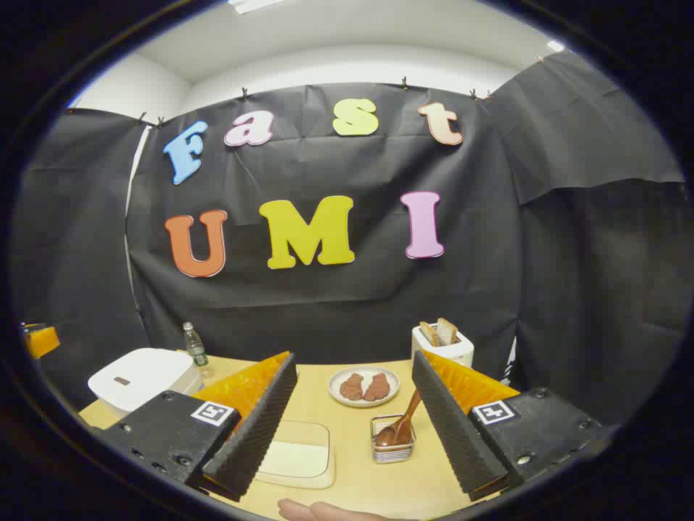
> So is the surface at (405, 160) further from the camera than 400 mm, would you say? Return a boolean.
true
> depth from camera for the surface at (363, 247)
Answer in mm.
923
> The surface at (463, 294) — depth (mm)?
928
